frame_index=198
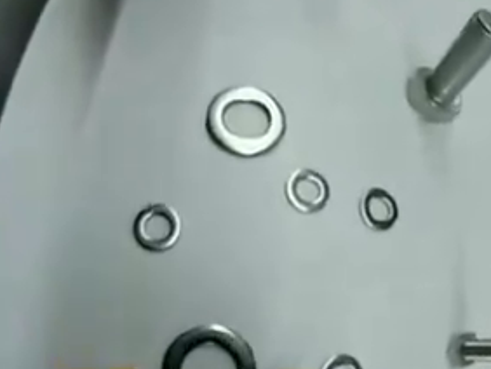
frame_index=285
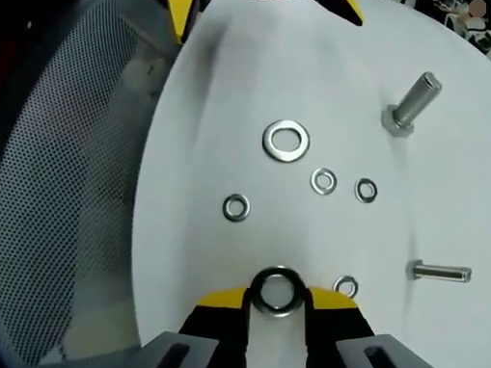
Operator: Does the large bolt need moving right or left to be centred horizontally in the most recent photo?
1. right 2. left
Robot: 2.
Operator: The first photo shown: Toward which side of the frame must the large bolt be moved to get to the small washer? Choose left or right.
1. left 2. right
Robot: 1.
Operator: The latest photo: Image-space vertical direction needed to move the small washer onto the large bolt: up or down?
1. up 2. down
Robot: 1.
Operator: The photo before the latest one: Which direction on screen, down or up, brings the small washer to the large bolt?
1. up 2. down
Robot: 1.
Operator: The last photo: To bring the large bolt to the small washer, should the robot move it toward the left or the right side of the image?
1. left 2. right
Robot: 1.
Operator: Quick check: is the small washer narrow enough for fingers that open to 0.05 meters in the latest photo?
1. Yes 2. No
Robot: 1.
